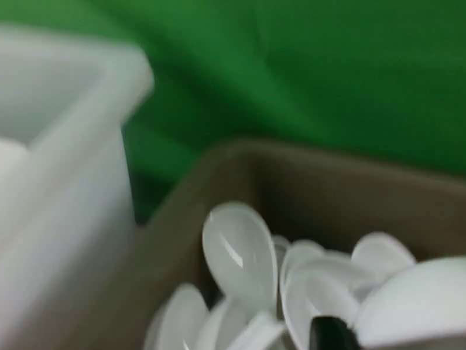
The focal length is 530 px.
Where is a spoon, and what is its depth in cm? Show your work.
Position in the image: (237, 244)
Edge pixels: (207, 265), (275, 254)
Span in pixels = sqrt((275 - 207)**2 + (265 - 254)**2) = 69 px
True span ~ 3.2 cm
Distance = focal length * true span / span in pixels = 530 * 3.2 / 69 = 24.6 cm
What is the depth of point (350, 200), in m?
0.270
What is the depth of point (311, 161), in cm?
26.5
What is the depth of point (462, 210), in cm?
24.7
